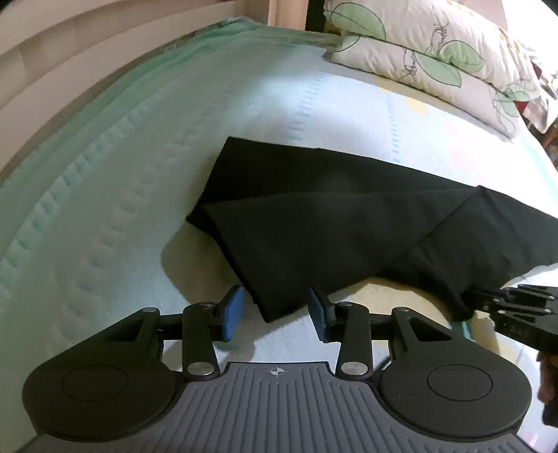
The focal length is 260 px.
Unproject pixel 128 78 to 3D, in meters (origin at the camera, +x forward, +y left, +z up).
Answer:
(0.396, 0.293, 0.312)

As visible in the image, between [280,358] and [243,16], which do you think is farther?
[243,16]

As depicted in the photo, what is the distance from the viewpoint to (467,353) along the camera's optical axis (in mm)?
54

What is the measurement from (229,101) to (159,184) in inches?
8.12

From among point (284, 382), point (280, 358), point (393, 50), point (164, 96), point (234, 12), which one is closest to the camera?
point (284, 382)

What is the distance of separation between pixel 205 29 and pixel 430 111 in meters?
0.674

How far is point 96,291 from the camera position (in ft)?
0.627

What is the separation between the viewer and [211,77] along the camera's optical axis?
0.441m

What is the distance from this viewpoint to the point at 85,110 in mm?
332

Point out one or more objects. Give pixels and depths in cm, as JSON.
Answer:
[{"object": "quilted mint-and-white mattress cover", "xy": [279, 91], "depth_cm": 42.0}]

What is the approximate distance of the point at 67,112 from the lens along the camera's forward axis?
305 mm

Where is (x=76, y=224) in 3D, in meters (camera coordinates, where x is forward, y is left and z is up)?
(0.226, 0.218, 0.009)

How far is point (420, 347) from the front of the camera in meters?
0.061

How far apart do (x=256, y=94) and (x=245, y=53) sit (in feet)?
0.832

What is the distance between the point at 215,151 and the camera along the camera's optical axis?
308 mm

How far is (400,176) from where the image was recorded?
279mm

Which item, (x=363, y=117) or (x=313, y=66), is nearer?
(x=363, y=117)
